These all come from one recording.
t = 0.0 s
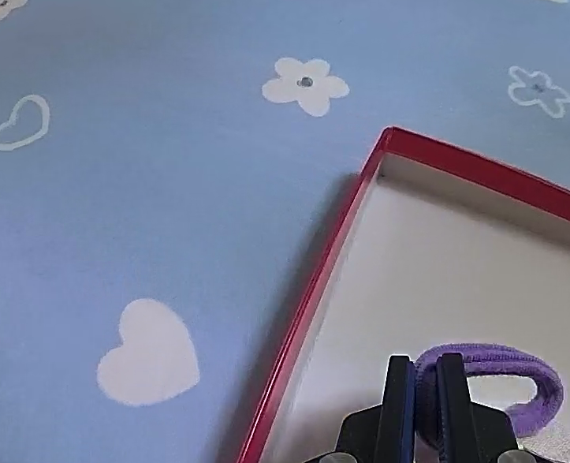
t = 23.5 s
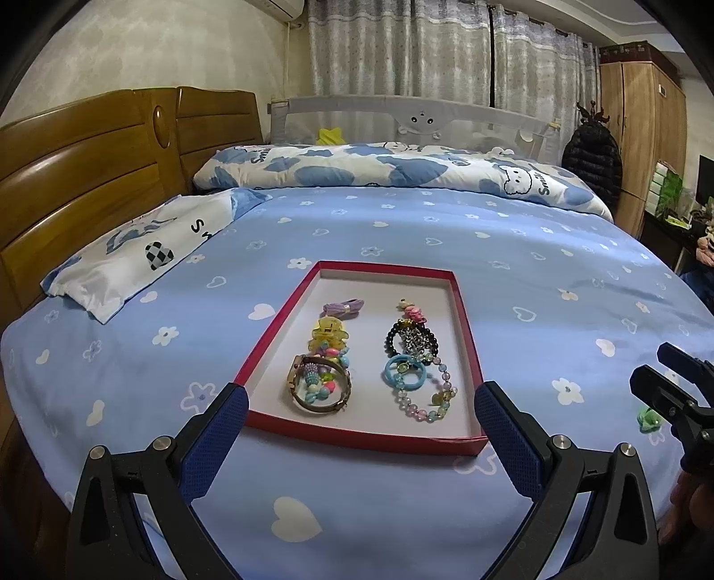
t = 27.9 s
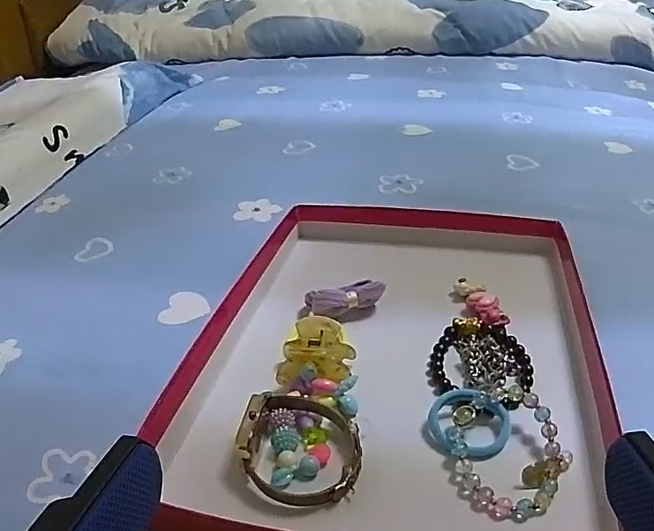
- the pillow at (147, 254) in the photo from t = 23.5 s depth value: 43.8 centimeters
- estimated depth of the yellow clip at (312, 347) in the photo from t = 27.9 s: 28.2 centimeters
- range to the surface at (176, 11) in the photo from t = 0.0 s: 27.2 centimeters
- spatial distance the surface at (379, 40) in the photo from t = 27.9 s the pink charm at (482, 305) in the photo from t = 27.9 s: 79.7 centimeters
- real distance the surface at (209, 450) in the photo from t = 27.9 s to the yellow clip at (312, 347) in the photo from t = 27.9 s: 7.6 centimeters
